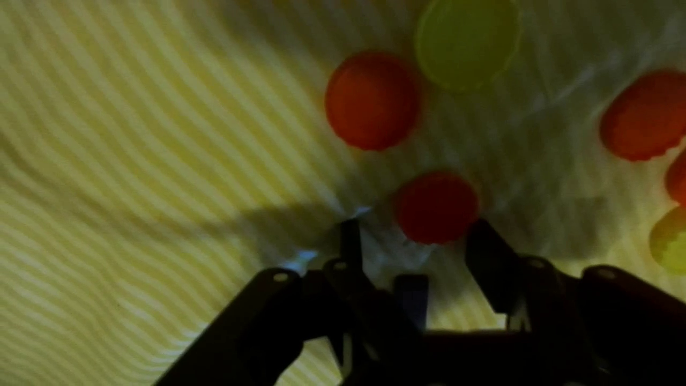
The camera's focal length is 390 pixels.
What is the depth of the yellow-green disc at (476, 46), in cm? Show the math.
Actual size ≈ 3.2 cm
Edges: (414, 46), (518, 46)
Size in pixels = 518 − 414 = 104 px
Depth = focal length × actual size ÷ size in pixels = 390 × 3.2 ÷ 104 = 12.0 cm
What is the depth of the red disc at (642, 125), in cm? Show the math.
Actual size ≈ 3.0 cm
Edges: (642, 76), (642, 160)
Size in pixels = 160 − 76 = 84 px
Depth = focal length × actual size ÷ size in pixels = 390 × 3.0 ÷ 84 = 13.9 cm
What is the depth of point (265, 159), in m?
0.142
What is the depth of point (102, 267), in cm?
16.3
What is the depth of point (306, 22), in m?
0.120
